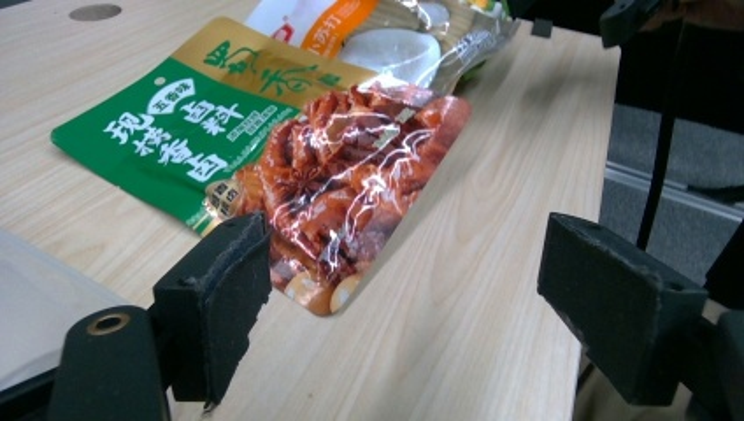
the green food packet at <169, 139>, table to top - 3 centimeters.
